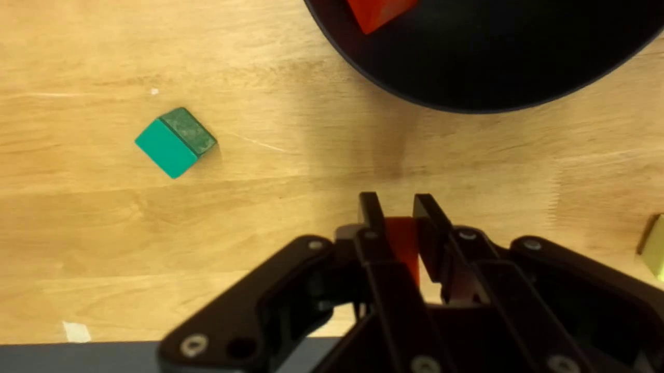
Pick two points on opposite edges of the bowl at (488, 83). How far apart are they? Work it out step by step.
Physical span ≈ 11.4 cm
Edges: (343, 56), (632, 56)
Span in pixels = 632 − 343 = 289 px
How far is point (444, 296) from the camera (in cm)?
13.3
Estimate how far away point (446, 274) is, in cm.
13.1
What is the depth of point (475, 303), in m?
0.102
